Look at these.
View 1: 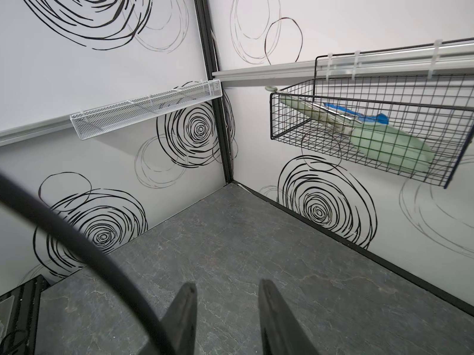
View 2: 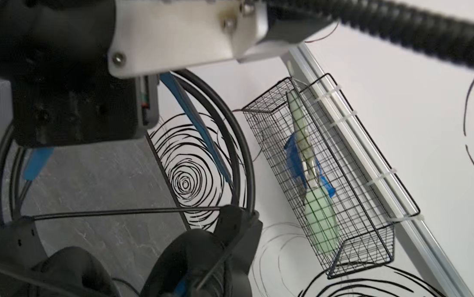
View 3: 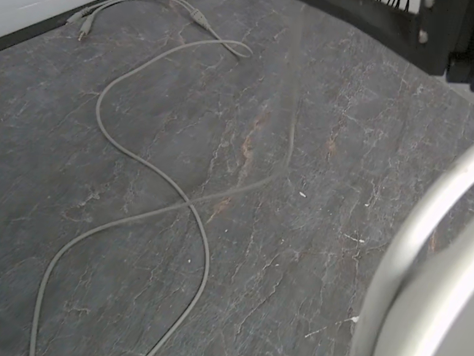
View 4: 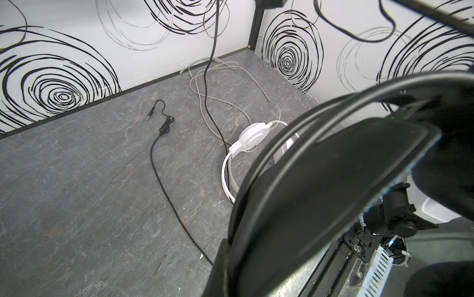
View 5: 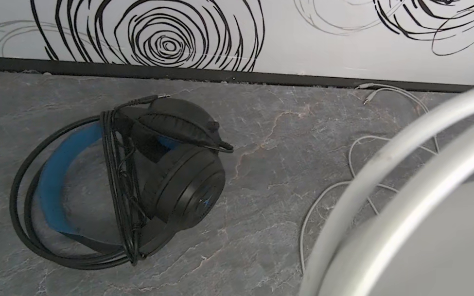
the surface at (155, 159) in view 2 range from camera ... 72.2 centimeters.
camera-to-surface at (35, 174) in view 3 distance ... 50.7 centimeters.
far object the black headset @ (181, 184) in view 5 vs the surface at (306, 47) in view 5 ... The surface at (306, 47) in view 5.
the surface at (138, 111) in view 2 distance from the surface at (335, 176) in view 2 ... 51.3 centimeters.
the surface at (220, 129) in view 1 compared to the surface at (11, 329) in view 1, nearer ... The surface at (11, 329) in view 1.
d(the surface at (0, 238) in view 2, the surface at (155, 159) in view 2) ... 56.8 centimeters.
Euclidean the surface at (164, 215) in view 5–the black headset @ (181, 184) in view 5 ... 3.7 centimeters.
